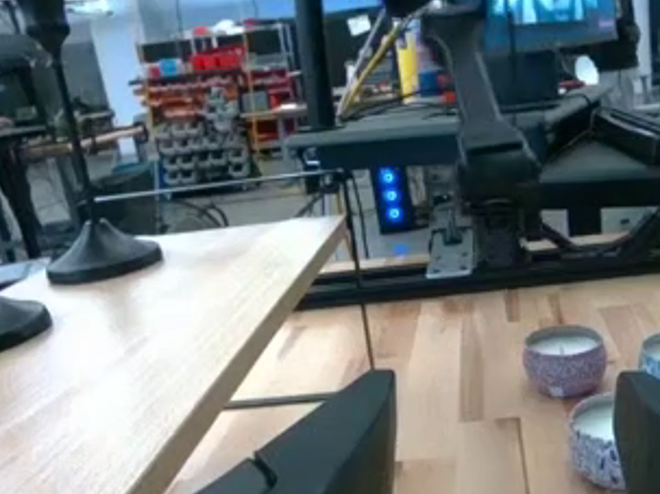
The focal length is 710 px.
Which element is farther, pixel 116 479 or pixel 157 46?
pixel 157 46

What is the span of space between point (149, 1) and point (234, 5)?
1.437 ft

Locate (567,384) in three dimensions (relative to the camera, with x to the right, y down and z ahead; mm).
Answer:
(180, 104, 511)

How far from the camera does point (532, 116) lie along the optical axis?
3.812ft

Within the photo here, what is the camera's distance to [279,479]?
7.0cm

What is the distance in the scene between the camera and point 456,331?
656 mm

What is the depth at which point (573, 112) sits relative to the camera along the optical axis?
46.69 inches

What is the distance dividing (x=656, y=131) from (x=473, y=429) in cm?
69.5

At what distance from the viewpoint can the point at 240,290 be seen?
389 millimetres

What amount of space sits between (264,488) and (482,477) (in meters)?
0.393

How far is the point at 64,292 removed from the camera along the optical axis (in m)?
0.449

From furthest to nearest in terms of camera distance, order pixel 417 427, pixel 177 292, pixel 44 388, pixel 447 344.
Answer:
pixel 447 344 → pixel 417 427 → pixel 177 292 → pixel 44 388

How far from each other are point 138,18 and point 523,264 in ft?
12.045

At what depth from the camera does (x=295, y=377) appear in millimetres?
651

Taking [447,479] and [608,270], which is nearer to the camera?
[447,479]

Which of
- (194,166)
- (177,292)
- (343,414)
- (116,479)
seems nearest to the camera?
(343,414)

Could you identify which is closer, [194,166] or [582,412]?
[582,412]

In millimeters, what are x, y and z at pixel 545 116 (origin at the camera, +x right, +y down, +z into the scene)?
(363, -220, 1155)

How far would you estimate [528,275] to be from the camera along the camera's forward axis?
2.453 ft

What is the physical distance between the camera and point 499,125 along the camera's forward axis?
0.722 metres

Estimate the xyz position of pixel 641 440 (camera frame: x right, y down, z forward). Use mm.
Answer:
(42, 26, 88)

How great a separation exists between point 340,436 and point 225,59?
4.050 metres

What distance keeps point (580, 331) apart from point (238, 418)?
0.955ft
